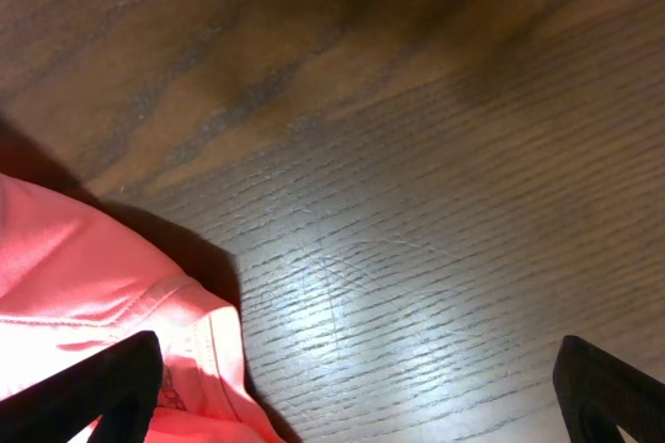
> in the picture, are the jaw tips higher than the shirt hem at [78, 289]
no
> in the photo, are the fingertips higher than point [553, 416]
yes
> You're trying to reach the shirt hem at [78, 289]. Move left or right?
left
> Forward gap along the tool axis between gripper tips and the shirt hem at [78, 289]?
approx. 43 millimeters
